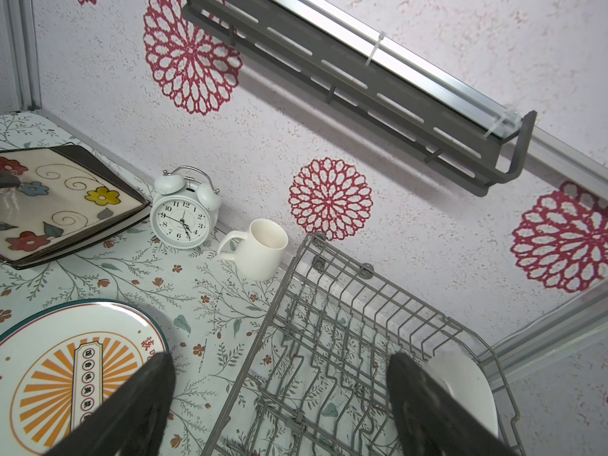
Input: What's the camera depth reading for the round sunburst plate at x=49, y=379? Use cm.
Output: 24.8
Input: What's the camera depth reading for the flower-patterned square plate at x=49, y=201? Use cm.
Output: 35.2
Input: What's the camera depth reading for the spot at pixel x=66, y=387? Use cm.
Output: 25.0
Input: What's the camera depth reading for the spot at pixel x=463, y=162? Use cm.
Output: 32.5
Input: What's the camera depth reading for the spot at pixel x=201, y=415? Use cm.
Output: 31.4
